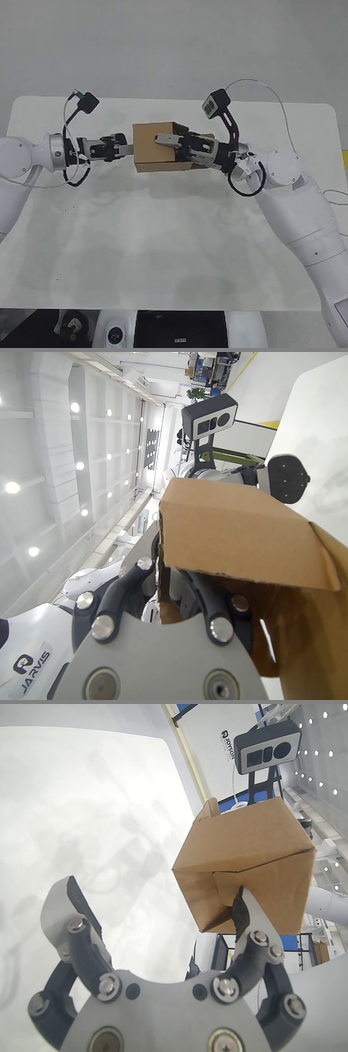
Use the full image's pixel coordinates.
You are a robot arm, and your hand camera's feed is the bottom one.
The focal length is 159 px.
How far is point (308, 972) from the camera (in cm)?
39.9
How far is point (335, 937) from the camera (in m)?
3.82
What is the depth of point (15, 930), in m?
0.16
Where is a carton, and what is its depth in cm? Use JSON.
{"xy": [246, 849], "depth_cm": 9.9}
